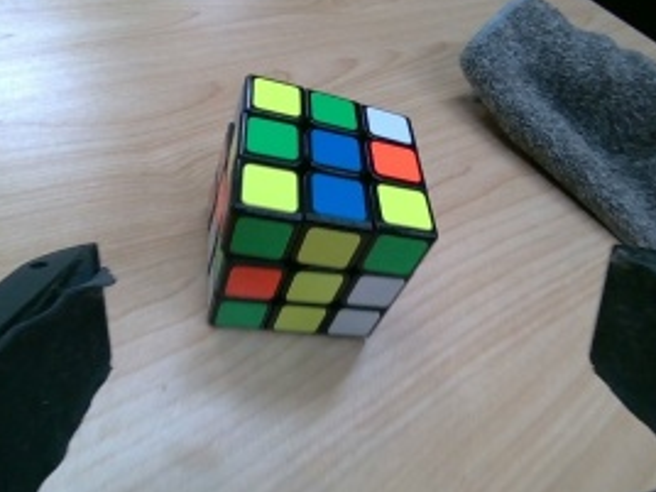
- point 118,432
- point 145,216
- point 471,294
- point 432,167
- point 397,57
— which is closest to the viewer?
point 118,432

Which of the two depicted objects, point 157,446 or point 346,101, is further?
point 346,101

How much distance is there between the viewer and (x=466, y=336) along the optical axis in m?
0.20

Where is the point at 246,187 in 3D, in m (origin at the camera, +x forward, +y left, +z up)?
(0.133, 0.021, 0.015)

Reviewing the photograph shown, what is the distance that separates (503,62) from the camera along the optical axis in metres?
0.28

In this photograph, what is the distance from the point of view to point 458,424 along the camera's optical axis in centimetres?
17.4

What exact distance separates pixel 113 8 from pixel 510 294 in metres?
0.24

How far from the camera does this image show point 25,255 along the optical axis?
0.539 feet

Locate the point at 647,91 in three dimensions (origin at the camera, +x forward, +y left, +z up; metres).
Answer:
(0.275, -0.159, 0.077)

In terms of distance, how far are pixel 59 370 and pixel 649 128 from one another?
11.64 inches

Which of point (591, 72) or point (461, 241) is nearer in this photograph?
point (461, 241)

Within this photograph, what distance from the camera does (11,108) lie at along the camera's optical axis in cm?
20.3

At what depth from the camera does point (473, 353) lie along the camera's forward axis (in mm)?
195

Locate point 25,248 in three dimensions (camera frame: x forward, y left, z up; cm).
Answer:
(16.6, 9.8, -0.1)

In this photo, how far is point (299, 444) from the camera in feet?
0.50

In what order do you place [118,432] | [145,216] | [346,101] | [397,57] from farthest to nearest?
[397,57] → [145,216] → [346,101] → [118,432]

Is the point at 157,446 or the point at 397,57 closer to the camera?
the point at 157,446

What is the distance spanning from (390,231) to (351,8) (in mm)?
259

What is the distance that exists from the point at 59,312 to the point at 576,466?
0.17 meters

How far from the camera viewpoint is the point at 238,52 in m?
0.28

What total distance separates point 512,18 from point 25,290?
293mm

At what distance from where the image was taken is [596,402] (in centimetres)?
19.8

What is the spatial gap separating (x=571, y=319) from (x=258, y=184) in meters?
0.15
